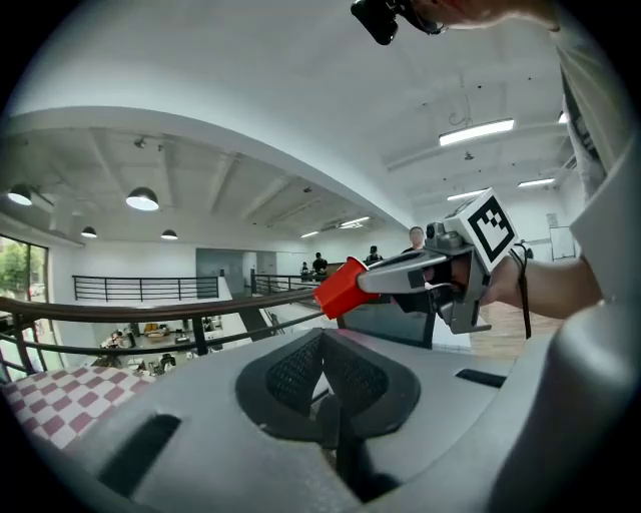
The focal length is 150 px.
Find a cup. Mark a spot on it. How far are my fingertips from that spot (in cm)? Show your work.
Where the fingertips would meet: at (332, 325), depth ≈ 11.0 cm
Cup: at (341, 290), depth ≈ 19.8 cm
Forward = object depth - fingertip depth = 19.8 - 11.0 = 8.8 cm
Right of the fingertips ≈ 1.7 cm
Down from the fingertips ≈ -0.7 cm
Straight-line distance = sqrt(forward^2 + right^2 + down^2) = sqrt(8.8^2 + 1.7^2 + (-0.7)^2) = 9.0 cm
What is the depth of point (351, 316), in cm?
77.5
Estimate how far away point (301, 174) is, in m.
1.528
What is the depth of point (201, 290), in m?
5.487
